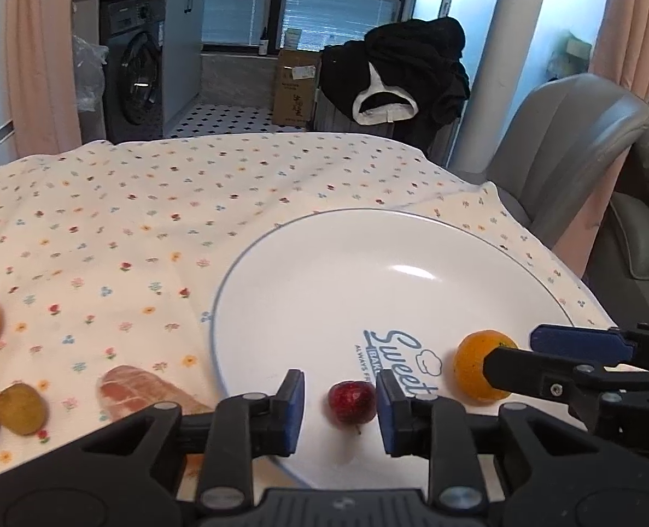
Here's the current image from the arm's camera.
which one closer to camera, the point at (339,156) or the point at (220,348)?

the point at (220,348)

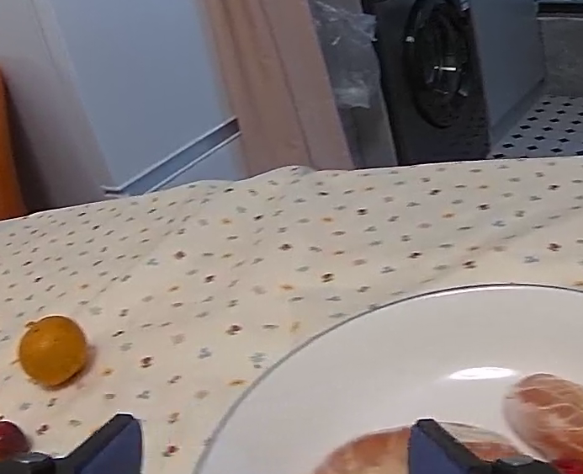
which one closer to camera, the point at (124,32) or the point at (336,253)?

the point at (336,253)

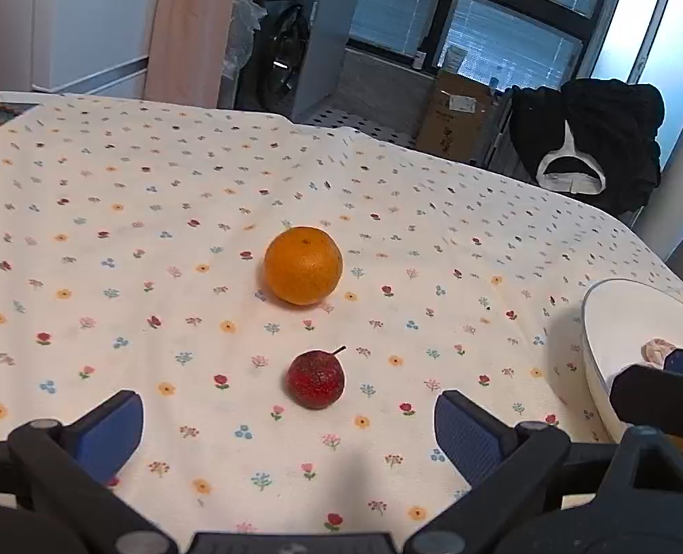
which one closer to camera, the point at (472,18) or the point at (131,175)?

the point at (131,175)

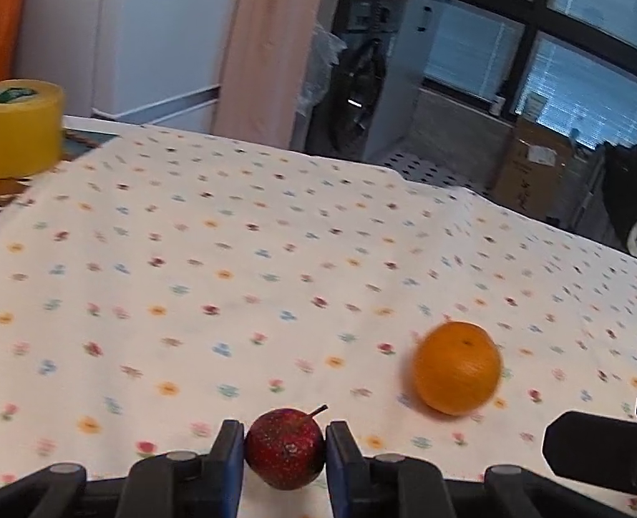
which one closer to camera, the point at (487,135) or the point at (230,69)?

the point at (230,69)

